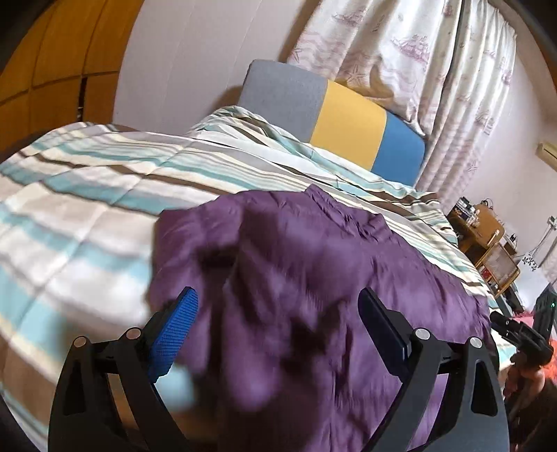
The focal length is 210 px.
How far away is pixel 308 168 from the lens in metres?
0.60

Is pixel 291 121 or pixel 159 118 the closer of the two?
pixel 291 121

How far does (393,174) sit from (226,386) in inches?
50.44

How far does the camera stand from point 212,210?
20.8 cm

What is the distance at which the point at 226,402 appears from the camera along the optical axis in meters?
0.10

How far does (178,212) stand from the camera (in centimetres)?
20.1

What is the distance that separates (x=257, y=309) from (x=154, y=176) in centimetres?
26.7

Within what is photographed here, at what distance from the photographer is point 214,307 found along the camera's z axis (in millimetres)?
153

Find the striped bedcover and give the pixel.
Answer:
[87, 195]

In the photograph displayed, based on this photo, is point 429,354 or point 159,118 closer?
point 429,354

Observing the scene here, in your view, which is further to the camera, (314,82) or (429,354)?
(314,82)

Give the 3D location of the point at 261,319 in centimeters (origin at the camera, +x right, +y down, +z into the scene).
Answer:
(-1.2, 6.0, 13.9)

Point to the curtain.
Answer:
(400,59)

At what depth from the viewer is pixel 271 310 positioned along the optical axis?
0.465 ft

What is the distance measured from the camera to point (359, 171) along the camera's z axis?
101.4 centimetres

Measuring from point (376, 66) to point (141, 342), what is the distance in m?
1.33

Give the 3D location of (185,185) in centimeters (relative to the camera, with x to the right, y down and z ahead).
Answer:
(-14.0, -7.0, 29.5)

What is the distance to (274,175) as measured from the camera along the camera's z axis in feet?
1.44

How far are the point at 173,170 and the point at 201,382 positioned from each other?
313mm
